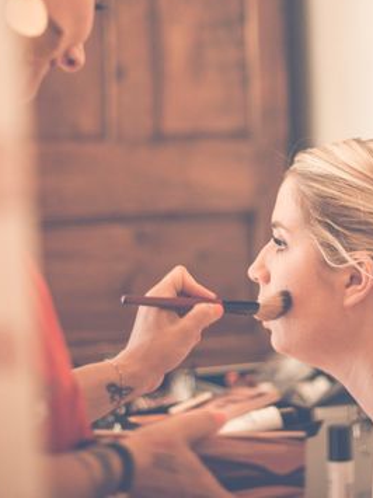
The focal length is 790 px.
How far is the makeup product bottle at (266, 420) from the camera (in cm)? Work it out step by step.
Edges: (223, 425), (313, 420)
True size: about 13.6 cm
Size in pixels = sqrt((313 - 223)^2 + (425 - 420)^2) = 90 px
Distance from the camera = focal length * true size / size in pixels = 790 * 13.6 / 90 = 119.4 cm
